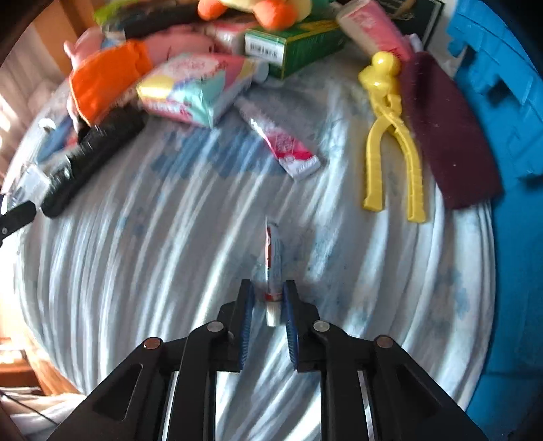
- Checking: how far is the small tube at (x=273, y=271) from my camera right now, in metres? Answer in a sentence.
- The estimated depth of the small tube at (x=273, y=271) from the camera is 0.122 metres.
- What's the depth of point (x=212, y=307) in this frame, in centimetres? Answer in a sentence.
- Point (x=212, y=307) has a depth from the camera of 12.0 centimetres.
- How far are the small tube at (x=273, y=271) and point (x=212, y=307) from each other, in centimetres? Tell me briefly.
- Straight-line distance, the small tube at (x=273, y=271) to point (x=212, y=307): 4.4 centimetres.
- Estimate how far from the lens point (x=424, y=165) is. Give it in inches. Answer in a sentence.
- The camera sees point (x=424, y=165) at a depth of 5.5 inches.
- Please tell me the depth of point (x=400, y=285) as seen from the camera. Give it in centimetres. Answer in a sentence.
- In this image, the depth of point (x=400, y=285) is roughly 11.9 centimetres.
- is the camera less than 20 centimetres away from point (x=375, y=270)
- Yes.
